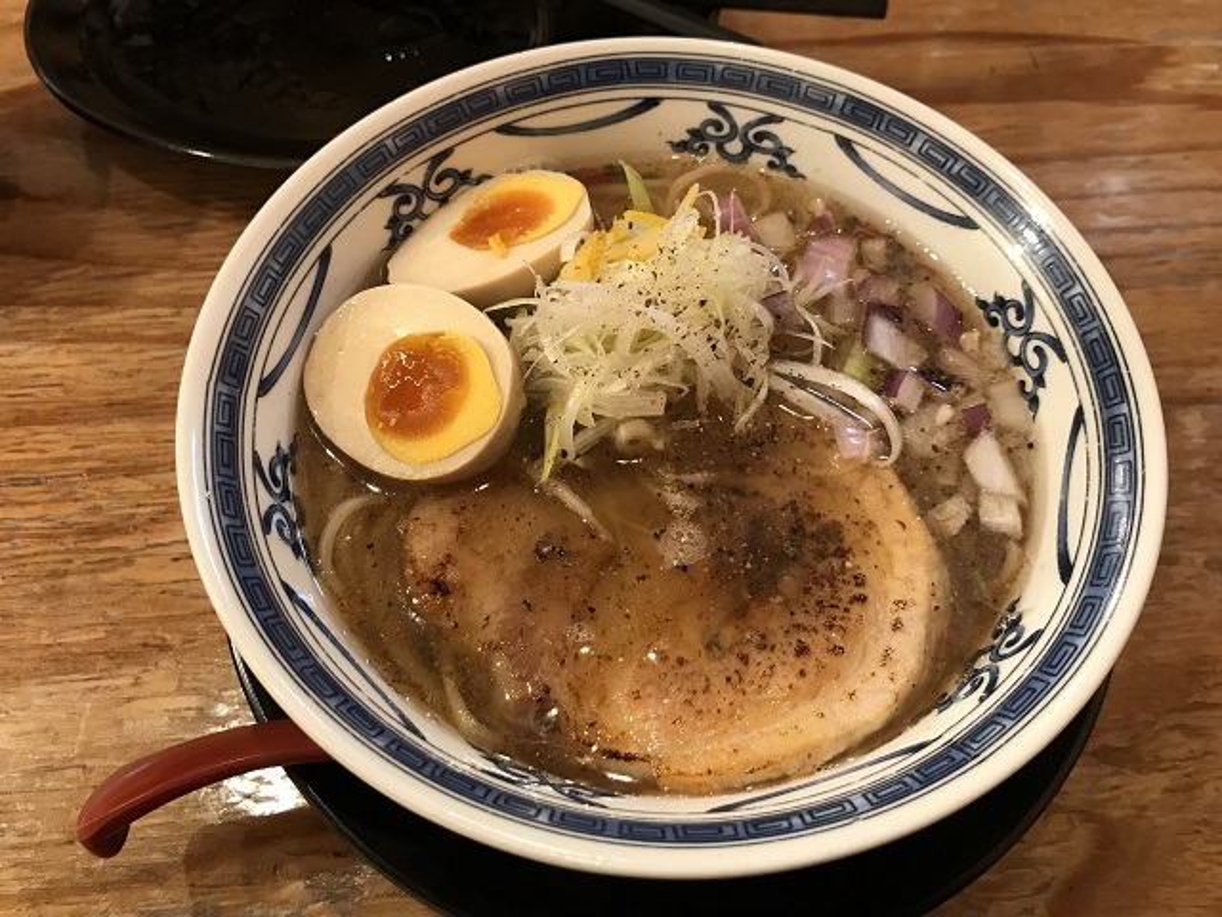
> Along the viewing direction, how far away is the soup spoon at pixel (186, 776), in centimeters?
27.6 centimeters
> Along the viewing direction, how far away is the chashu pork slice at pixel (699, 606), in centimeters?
32.6 centimeters
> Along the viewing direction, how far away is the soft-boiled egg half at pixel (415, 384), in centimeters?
33.6 centimeters
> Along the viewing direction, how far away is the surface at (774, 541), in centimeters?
33.6 centimeters
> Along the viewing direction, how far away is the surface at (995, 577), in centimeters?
32.9 centimeters
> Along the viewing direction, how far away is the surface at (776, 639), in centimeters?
32.1 centimeters
